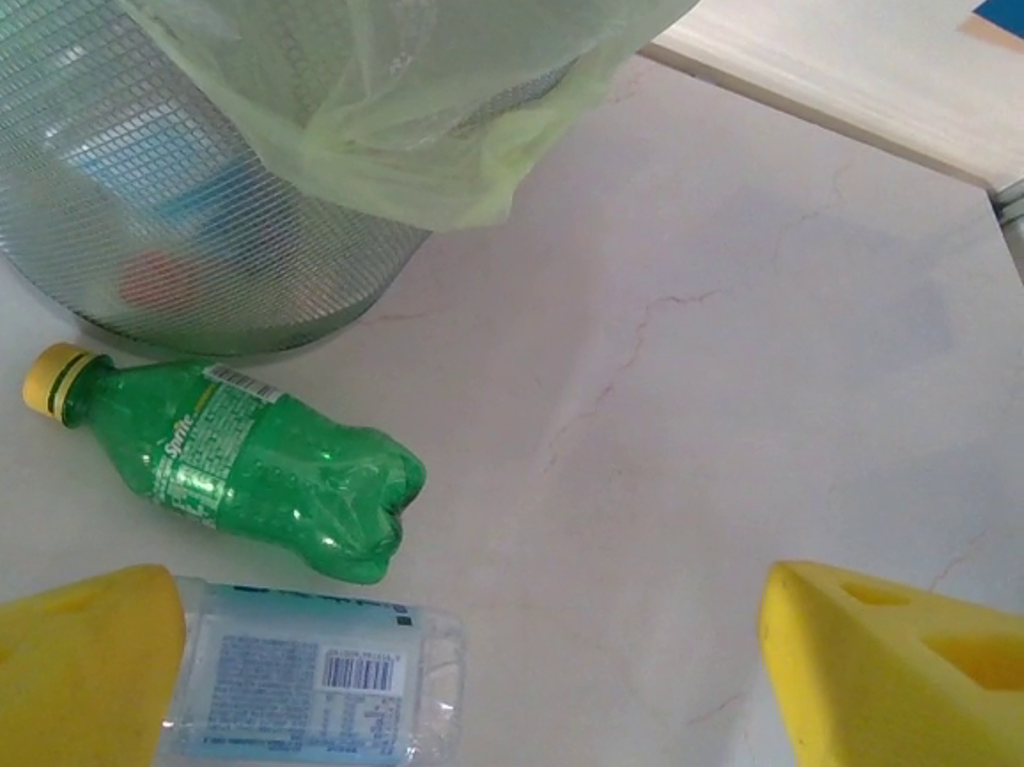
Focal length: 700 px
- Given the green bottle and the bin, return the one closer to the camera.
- the bin
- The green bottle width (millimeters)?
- 57 mm
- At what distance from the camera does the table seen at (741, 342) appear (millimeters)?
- 484 mm
